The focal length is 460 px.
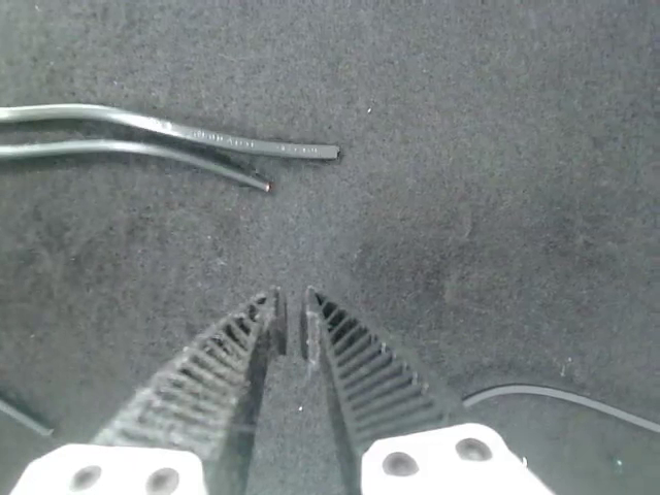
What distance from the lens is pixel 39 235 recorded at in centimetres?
15.9

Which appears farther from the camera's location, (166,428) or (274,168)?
(274,168)

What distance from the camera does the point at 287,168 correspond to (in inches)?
6.16

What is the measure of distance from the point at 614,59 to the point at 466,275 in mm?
86

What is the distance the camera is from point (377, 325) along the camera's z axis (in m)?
0.158

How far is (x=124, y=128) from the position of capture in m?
0.157

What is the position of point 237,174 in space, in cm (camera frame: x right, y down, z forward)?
(-3.5, -2.5, 15.7)

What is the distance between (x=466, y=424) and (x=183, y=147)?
12.4 centimetres

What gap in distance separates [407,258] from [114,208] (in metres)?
0.101

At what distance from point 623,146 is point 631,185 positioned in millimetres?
13

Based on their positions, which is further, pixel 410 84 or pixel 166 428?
pixel 410 84

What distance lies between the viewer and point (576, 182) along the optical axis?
0.156 metres

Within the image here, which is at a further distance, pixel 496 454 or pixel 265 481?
pixel 265 481

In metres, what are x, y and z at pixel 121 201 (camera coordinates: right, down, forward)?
(-0.075, -0.016, 0.158)

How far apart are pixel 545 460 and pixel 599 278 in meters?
0.065

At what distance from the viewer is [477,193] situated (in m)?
0.156

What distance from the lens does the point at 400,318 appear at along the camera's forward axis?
0.158 metres

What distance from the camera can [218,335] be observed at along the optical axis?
0.110 metres

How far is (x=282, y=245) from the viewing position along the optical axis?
158 millimetres

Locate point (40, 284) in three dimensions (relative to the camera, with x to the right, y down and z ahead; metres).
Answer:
(-0.103, 0.012, 0.160)

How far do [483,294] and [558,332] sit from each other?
28mm
